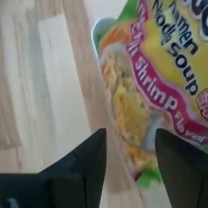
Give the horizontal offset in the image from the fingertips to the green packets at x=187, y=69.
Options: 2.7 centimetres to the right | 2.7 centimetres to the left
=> 2.7 centimetres to the right
